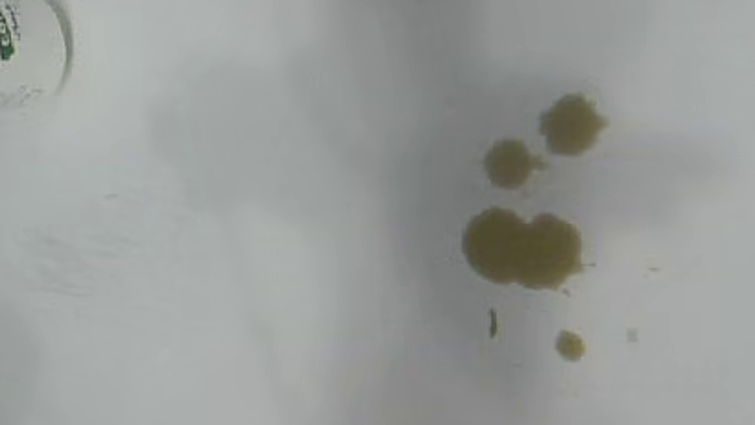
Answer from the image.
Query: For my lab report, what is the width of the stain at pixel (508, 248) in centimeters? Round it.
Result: 2
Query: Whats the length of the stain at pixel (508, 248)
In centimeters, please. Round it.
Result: 4
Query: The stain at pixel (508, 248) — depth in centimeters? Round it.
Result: 33
